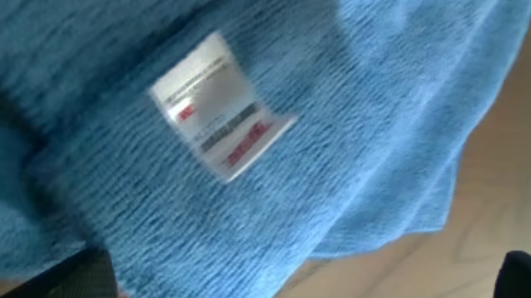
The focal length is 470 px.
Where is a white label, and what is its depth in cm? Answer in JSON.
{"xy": [229, 128], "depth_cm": 11.2}
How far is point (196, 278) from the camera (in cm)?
11.2
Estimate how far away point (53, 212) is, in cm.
9.5
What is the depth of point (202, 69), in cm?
10.5
